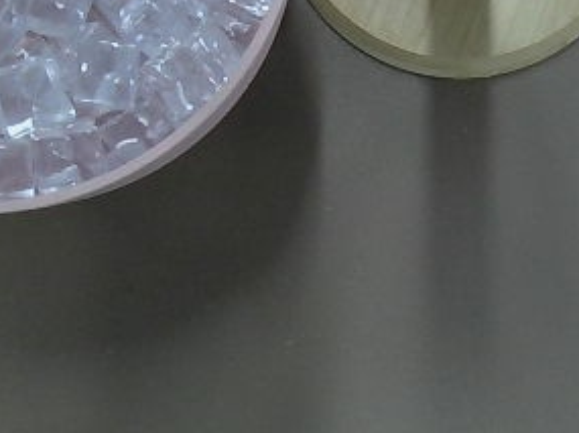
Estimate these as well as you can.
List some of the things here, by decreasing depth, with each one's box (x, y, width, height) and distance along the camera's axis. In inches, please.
1. clear plastic ice cube: [63, 26, 77, 90]; 12.8 in
2. clear plastic ice cube: [33, 134, 50, 59]; 12.5 in

